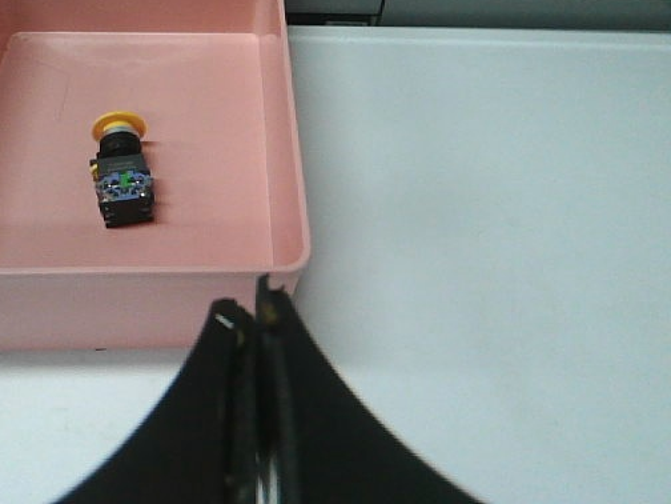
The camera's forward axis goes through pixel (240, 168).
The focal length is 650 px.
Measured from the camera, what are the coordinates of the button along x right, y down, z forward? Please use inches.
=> (-3.1, 0.0, 17.4)
